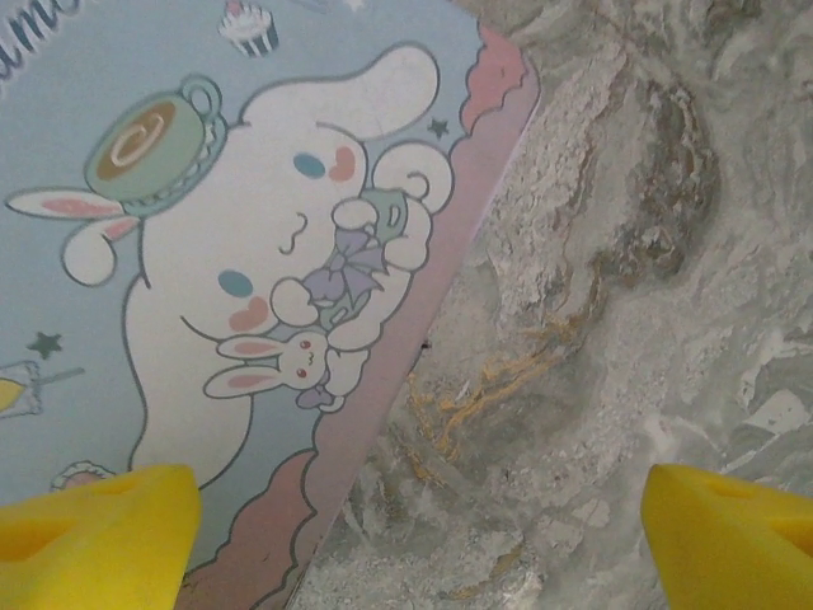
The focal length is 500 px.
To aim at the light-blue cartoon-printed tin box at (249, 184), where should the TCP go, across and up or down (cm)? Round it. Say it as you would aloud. left by four centimetres / up by five centimetres
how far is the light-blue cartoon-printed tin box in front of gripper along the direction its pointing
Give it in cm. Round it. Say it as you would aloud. five centimetres
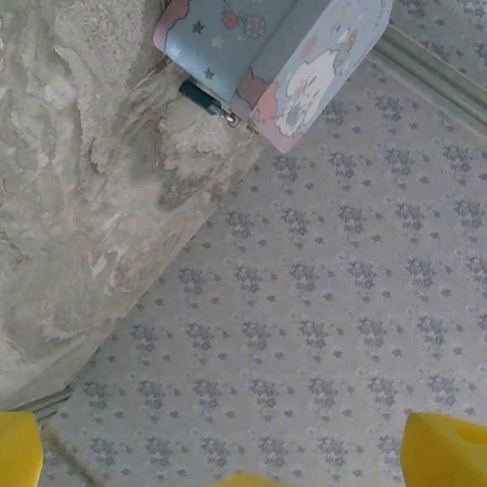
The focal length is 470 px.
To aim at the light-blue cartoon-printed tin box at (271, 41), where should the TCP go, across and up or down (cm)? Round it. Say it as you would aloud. right by three centimetres / up by seven centimetres
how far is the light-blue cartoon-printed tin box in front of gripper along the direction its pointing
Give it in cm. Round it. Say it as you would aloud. nineteen centimetres
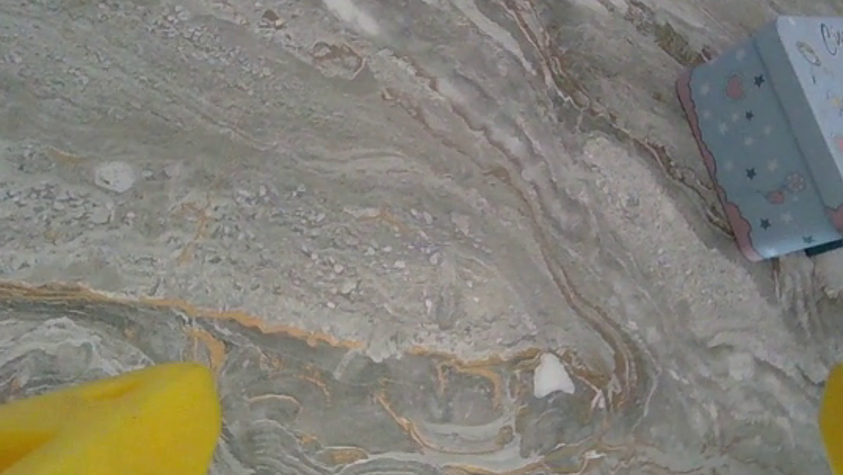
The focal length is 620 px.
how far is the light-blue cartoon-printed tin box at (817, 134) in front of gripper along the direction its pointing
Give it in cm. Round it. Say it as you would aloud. twenty-three centimetres
